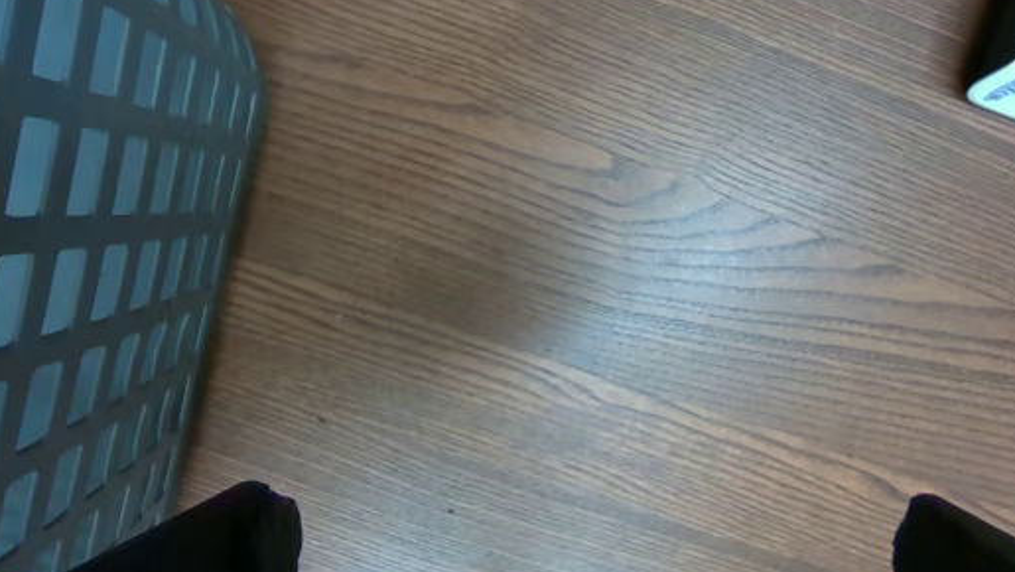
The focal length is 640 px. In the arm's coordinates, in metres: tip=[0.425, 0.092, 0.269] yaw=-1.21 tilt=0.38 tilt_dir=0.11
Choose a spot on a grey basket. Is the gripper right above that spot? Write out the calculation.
Grey basket: at (111, 83)
Where the gripper would land: (541, 311)
Offset right in the picture: about -0.130 m
Offset up in the picture: about 0.086 m
Picture right, in the arm's axes = (cos(yaw), sin(yaw)) = (cos(-1.21), sin(-1.21)) = (0.353, -0.936)
Picture up, in the arm's axes = (-sin(yaw), cos(yaw)) = (0.936, 0.353)
Move = offset right * picture right + offset up * picture up = -0.130 * (0.353, -0.936) + 0.086 * (0.936, 0.353) = (0.035, 0.152) m
Target = tip + move = (0.425, 0.092) + (0.035, 0.152) = (0.460, 0.244) m
Length of the move = sqrt(0.035^2 + 0.152^2) = 0.156 m
Lined up (within 0.02 m)? 0.156 >= 0.02, so no
